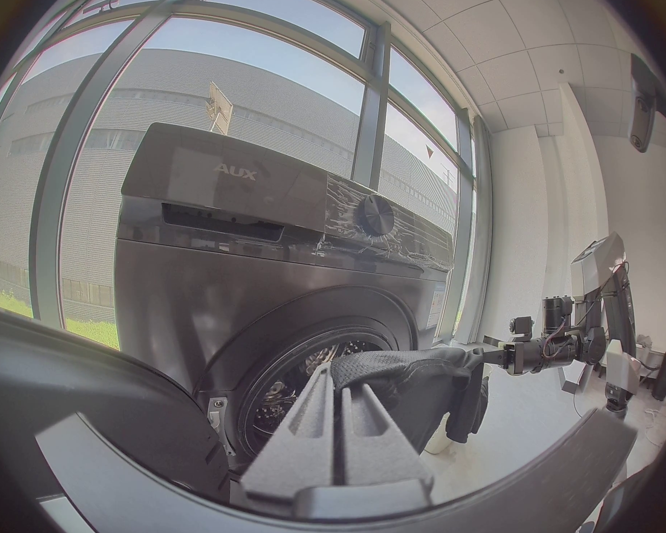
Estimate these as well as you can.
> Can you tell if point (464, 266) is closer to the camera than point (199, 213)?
No
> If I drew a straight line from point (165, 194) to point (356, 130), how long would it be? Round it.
127 cm
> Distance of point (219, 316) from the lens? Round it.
17 cm
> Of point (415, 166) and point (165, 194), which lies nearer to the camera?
Point (165, 194)
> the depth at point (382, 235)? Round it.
27 cm
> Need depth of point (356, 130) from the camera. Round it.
105 cm
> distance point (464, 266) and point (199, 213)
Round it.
239 cm
